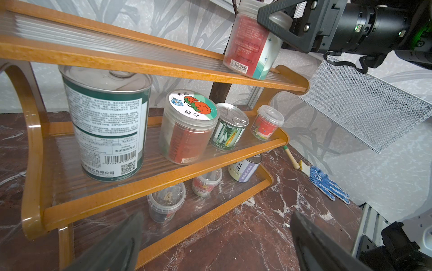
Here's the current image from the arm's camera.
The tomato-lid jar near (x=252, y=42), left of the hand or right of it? right
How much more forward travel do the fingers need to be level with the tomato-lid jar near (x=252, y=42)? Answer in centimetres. 19.3
